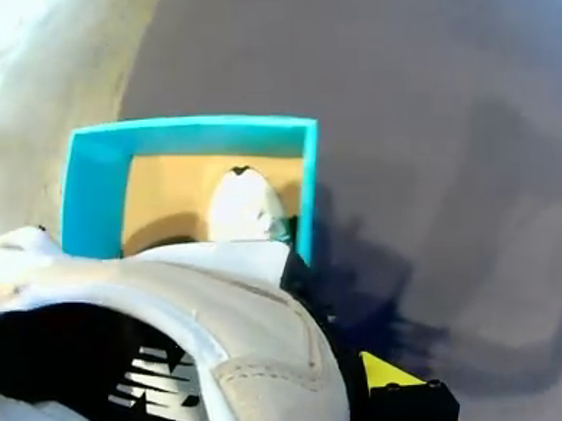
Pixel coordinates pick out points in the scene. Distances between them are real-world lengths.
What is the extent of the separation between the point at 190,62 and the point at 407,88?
346mm

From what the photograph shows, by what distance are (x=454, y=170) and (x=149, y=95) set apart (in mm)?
498

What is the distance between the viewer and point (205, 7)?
17.92 inches

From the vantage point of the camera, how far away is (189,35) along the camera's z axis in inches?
17.84

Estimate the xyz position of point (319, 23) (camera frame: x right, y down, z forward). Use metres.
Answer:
(0.048, -0.308, 0.431)

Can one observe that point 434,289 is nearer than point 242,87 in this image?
Yes

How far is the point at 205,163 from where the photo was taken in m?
0.426

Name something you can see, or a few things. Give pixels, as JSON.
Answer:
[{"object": "white logo", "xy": [159, 382]}, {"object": "shoe", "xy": [265, 374]}]

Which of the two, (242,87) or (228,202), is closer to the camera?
(228,202)

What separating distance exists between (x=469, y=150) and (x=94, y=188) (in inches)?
21.24

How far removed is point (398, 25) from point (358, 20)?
0.069m

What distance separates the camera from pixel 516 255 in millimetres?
376

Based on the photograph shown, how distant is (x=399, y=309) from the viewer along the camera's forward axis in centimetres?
39.2

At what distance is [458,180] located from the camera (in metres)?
0.394

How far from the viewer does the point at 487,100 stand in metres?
0.396

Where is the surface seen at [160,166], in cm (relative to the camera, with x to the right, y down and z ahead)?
(-18.3, -6.8, 43.2)

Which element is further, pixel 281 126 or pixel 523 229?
pixel 523 229

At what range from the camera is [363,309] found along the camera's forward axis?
39.7 cm
